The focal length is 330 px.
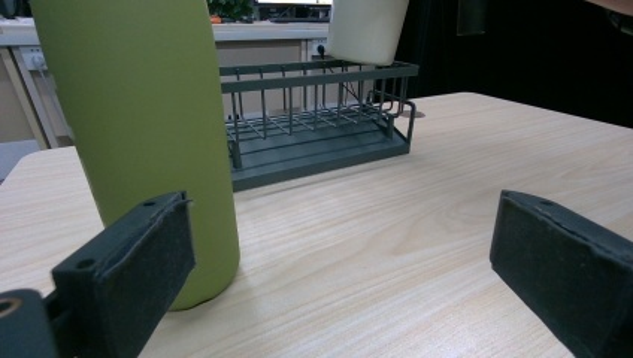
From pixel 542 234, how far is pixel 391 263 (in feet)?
0.515

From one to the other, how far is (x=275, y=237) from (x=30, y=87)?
149.5 centimetres

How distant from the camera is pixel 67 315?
55 millimetres

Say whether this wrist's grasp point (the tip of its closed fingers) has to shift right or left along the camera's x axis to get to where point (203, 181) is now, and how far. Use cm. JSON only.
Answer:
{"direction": "left", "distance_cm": 6.7}

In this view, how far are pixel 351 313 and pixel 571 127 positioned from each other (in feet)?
1.738

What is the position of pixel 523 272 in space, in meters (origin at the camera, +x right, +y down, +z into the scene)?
(0.053, 0.024, 0.083)

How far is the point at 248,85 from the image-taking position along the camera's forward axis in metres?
0.277

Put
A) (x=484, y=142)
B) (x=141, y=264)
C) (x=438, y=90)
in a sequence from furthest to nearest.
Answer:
(x=438, y=90), (x=484, y=142), (x=141, y=264)

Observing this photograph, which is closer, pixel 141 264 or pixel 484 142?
pixel 141 264

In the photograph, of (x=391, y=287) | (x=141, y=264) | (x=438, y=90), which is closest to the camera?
(x=141, y=264)

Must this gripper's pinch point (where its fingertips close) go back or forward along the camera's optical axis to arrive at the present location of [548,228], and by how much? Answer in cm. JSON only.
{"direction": "back", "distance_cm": 3.9}

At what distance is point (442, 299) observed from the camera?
0.650 feet

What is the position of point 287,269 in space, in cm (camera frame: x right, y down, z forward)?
(-2.0, 6.1, 22.1)

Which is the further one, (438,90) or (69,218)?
(438,90)

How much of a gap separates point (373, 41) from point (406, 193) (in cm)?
15.8

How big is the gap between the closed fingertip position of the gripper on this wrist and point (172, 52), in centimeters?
9.6

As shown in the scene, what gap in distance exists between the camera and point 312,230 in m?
0.261

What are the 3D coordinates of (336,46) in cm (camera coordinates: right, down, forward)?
(2.1, -14.0, 34.1)

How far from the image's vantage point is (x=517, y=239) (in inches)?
3.33

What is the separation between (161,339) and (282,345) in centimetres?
6.5

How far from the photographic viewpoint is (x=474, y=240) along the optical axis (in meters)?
0.250

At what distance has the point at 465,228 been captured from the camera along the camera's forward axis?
10.40 inches

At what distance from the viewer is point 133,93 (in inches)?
5.33

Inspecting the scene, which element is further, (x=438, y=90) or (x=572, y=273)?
(x=438, y=90)

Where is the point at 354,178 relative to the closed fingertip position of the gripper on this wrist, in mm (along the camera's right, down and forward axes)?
(31, -9, 230)

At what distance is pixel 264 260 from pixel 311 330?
66mm

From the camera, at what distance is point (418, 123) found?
0.521 metres
